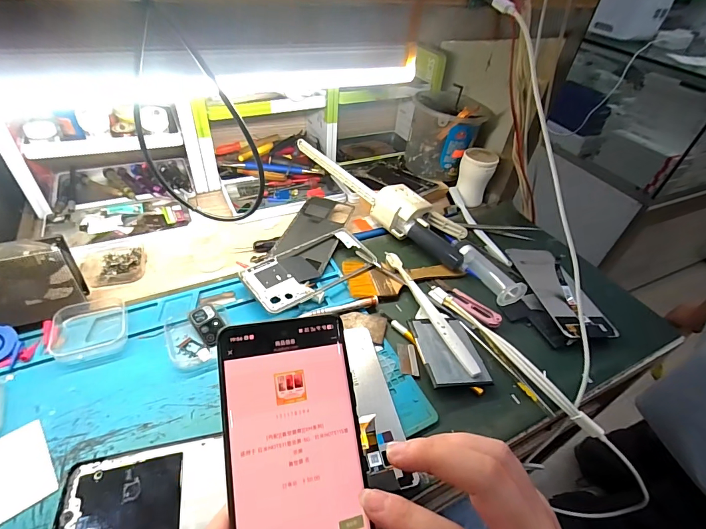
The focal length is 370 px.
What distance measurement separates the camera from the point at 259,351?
22.1 cm

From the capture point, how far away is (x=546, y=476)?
3.360 ft

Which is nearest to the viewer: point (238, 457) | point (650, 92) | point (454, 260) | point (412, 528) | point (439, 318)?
point (412, 528)

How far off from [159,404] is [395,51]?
40.0 centimetres

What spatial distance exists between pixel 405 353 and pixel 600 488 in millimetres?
958

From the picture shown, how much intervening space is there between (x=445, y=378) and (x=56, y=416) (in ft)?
1.133

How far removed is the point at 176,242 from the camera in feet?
1.620

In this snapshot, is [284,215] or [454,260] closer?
[454,260]

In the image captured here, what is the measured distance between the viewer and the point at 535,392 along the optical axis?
0.367 m

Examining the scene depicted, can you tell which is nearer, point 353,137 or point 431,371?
point 431,371

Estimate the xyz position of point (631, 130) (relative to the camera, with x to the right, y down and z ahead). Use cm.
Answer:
(78.3, -37.6, 104.9)

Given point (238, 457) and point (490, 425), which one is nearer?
point (238, 457)

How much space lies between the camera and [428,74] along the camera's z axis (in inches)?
25.62

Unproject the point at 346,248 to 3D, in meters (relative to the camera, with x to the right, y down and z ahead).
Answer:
(-0.009, -0.021, 0.492)

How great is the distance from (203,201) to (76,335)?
0.879ft

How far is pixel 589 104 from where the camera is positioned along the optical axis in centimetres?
106.4

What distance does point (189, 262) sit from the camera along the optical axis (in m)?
0.474

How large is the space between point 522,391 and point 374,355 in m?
0.150

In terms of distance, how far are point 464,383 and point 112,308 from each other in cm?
37.7

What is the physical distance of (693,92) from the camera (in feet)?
2.823

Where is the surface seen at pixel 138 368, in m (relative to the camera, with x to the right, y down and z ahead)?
(-0.204, 0.099, 0.355)

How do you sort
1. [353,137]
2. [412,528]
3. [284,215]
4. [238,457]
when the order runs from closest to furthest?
[412,528], [238,457], [284,215], [353,137]

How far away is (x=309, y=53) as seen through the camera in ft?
1.151
